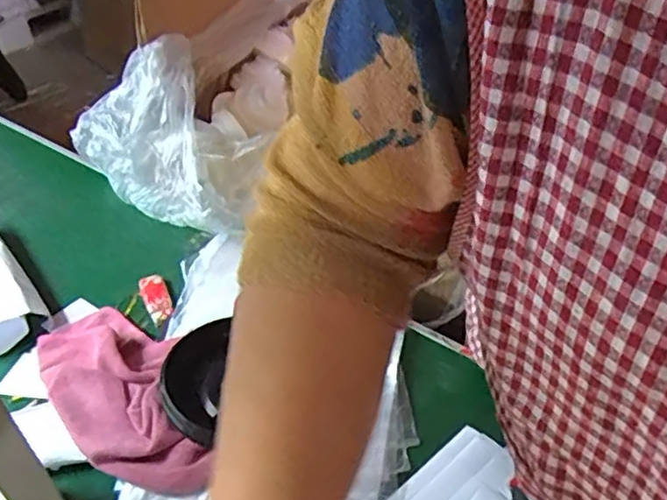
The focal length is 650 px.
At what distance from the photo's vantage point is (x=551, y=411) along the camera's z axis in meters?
0.306

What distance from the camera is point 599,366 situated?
0.264 meters

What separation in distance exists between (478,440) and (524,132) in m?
0.342

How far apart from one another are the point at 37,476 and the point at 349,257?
0.299 meters

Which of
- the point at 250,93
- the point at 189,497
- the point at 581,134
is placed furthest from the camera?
the point at 250,93

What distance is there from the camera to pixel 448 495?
1.605ft

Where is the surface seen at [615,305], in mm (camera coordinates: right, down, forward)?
(107, 21, 246)

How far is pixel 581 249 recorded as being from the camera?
25.0 centimetres

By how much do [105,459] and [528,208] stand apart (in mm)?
401

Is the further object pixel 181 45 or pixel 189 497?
pixel 181 45

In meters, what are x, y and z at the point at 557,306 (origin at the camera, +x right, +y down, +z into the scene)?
(0.093, 0.024, 0.268)

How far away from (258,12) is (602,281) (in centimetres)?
85.1

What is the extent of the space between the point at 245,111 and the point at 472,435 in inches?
21.02

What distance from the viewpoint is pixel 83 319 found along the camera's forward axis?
2.177 feet

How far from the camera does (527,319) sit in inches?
11.34

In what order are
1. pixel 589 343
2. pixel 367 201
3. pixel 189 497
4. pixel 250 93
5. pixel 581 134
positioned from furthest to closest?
pixel 250 93 → pixel 189 497 → pixel 367 201 → pixel 589 343 → pixel 581 134

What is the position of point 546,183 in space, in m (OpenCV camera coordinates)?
(0.084, -0.026, 0.255)

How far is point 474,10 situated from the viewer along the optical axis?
0.246 meters

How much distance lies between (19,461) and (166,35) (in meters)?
0.523

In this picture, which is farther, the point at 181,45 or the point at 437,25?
the point at 181,45

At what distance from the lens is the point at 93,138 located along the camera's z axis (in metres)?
0.775

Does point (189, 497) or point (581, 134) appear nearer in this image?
point (581, 134)

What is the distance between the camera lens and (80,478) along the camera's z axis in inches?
20.47
